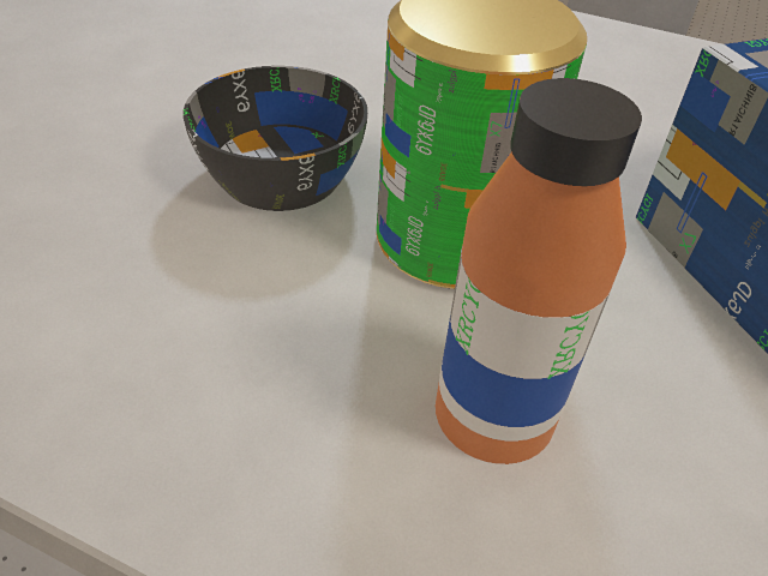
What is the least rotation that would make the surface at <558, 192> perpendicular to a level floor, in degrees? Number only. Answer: 21
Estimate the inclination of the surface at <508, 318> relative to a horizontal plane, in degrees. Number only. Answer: 90
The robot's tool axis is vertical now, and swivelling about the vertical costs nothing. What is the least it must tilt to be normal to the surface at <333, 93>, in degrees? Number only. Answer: 80
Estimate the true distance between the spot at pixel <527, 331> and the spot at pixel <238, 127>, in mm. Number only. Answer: 233
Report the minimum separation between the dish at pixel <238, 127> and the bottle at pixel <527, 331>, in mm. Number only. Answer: 108
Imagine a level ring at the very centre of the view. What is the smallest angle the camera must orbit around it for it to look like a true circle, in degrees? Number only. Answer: 46
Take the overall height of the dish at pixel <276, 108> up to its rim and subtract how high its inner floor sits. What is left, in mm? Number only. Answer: 31
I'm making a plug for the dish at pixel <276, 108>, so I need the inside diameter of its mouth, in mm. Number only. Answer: 85
